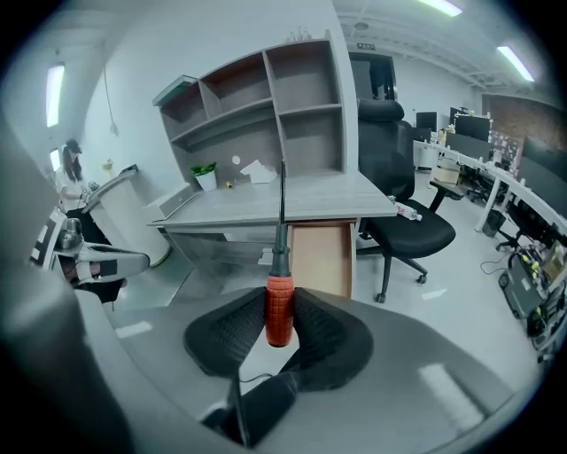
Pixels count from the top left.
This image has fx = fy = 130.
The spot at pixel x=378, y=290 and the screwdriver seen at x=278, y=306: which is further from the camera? The spot at pixel x=378, y=290.
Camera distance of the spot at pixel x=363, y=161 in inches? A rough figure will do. Around 30 inches.
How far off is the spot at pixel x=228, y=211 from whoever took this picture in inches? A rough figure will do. Around 17 inches.
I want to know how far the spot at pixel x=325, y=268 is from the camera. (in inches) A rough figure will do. Around 16 inches.
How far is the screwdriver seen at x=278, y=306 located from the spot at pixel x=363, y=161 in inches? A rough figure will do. Around 39 inches.
